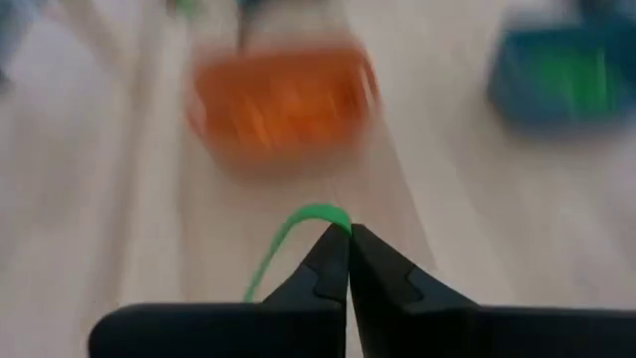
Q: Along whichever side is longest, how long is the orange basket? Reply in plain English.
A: I'd guess 0.154m.
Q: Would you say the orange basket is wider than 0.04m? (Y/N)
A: Y
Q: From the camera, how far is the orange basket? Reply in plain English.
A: 0.278m from the camera.
